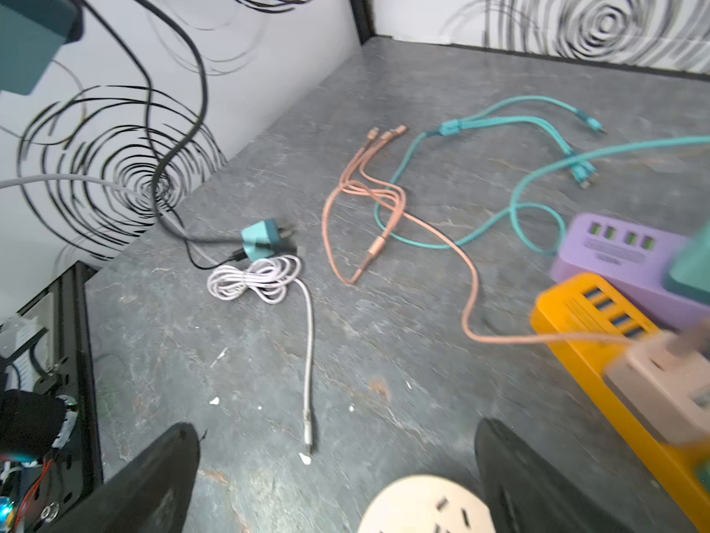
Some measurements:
Between the pink adapter at 679,392 and the image centre, which has the larger pixel x-coordinate, the centre or the object?
(A) the object
(B) the centre
Answer: A
Assuming the lens faces south, is the socket at 426,505 west or east of the orange strip at 587,313?
(A) east
(B) west
Answer: A
A hand sweeping in sideways from the left side of the frame would come level with which one first, the socket at 426,505 or the pink adapter at 679,392?
(A) the socket
(B) the pink adapter
Answer: A
Going to the orange strip at 587,313 and then back again, does the gripper move rightward first, in the camera's view?
(A) yes
(B) no
Answer: A
A scan reads the image's pixels row by row starting from the bottom. Which does it reach first, the socket at 426,505 or the pink adapter at 679,392?
(A) the pink adapter
(B) the socket
Answer: B
Judging sizes from this photo as if everything were the same distance away, would you underestimate or overestimate the size of the orange strip at 587,313 relative to the pink adapter at 679,392?
(A) underestimate
(B) overestimate
Answer: A
